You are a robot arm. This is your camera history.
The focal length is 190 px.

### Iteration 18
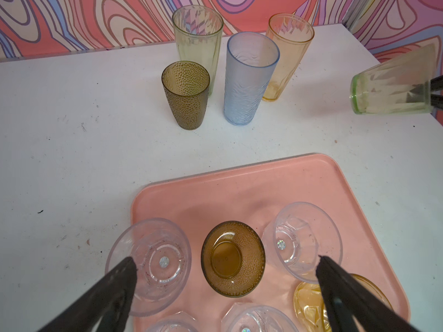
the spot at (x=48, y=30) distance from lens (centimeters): 41.9
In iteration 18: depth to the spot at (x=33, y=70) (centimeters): 40.4
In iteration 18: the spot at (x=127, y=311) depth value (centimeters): 9.2

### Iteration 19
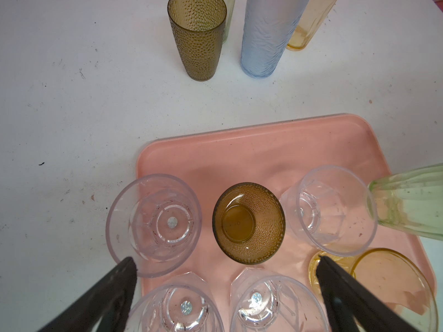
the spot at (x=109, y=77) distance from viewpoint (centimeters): 31.6
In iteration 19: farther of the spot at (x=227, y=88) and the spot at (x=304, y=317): spot at (x=227, y=88)
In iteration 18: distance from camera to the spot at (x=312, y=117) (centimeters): 42.5
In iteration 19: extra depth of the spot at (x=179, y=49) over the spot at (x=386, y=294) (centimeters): 9.6
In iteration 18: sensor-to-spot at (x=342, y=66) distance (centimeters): 51.8
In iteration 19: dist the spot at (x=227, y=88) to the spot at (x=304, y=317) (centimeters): 31.3
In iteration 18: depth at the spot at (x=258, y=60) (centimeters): 32.8
